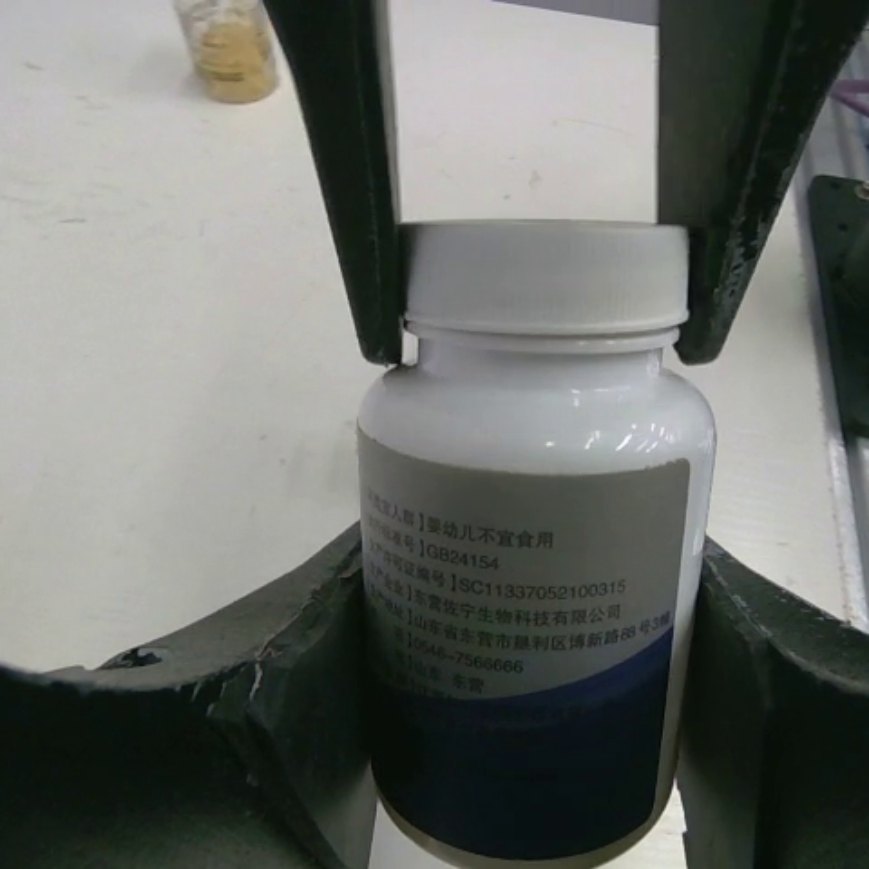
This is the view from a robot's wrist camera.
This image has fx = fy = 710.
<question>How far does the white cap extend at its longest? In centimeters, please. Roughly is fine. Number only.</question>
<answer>3</answer>
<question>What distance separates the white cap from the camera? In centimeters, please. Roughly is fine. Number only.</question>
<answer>8</answer>
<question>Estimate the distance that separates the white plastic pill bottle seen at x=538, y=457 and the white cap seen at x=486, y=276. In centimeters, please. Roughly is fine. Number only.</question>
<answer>2</answer>
